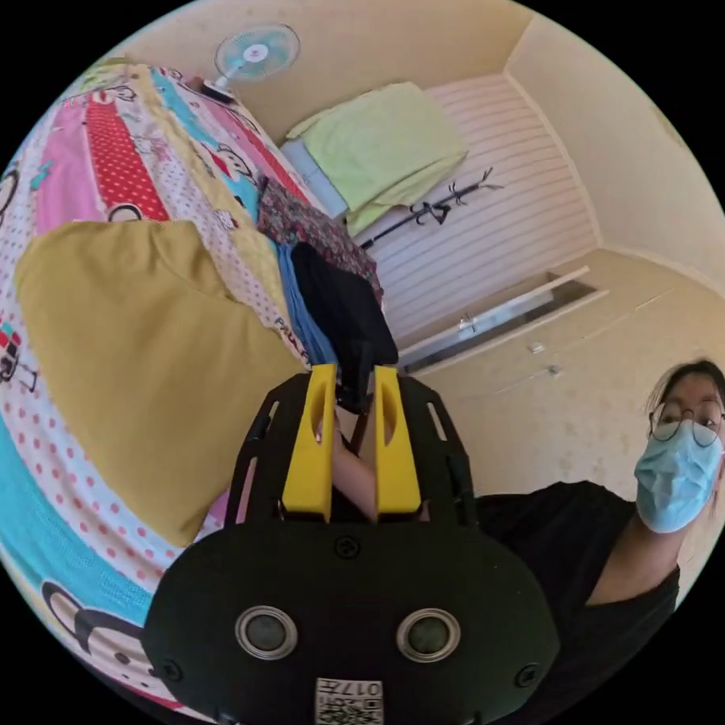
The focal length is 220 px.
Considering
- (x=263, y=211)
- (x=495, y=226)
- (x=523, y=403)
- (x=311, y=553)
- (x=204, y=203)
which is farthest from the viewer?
(x=495, y=226)

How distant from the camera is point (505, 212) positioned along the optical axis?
155.1cm

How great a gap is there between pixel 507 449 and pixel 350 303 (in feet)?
2.60

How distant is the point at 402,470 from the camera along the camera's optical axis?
2.75 inches

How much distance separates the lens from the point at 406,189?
55.54 inches

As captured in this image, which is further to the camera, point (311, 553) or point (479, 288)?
point (479, 288)

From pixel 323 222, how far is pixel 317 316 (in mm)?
408

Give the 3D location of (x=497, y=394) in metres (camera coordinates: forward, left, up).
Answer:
(0.983, -0.665, -0.152)

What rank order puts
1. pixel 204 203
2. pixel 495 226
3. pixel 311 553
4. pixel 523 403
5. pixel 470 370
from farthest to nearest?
pixel 495 226 > pixel 470 370 > pixel 523 403 > pixel 204 203 > pixel 311 553

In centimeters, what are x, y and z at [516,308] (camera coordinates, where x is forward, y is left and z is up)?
(137.0, -109.6, 39.3)

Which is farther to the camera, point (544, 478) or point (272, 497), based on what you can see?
point (544, 478)

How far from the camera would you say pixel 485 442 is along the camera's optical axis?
0.82 m

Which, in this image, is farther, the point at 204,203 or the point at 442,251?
the point at 442,251

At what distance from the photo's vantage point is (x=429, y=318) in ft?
7.25

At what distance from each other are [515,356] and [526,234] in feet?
4.73

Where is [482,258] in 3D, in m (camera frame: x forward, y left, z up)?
(1.815, -1.124, 0.980)

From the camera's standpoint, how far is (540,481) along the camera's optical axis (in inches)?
21.34

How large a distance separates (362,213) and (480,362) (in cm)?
138.3

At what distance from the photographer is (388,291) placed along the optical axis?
2.10 m

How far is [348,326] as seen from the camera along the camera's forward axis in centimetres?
44.3

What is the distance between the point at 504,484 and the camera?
24.64 inches

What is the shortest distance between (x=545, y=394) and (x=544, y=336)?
0.49 metres

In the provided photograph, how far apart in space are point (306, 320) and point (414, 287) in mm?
1880
